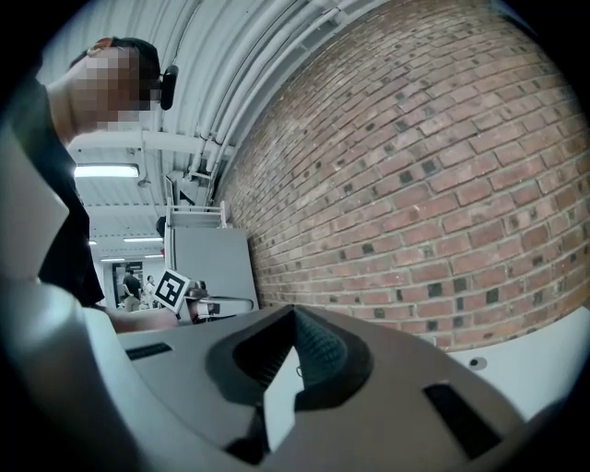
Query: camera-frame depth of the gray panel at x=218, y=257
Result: 83.3 cm
